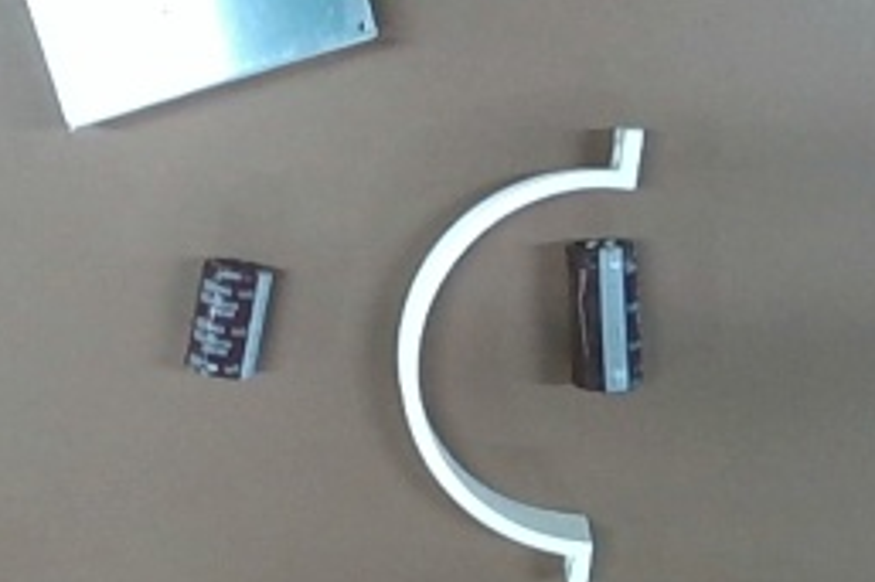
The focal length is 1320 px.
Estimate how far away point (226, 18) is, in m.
0.528
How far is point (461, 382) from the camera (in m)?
0.581
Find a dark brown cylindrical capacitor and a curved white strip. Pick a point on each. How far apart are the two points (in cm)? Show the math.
Dark brown cylindrical capacitor: pixel (600, 263), depth ≈ 54.3 cm
Curved white strip: pixel (546, 532), depth ≈ 56.4 cm
Difference across the image ≈ 11.8 cm
Depth difference = 56.4 - 54.3 = 2.1 cm
Distance = √(difference across the image² + depth difference²) = √(11.8² + 2.1²) = 12.0 cm
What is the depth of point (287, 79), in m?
0.568
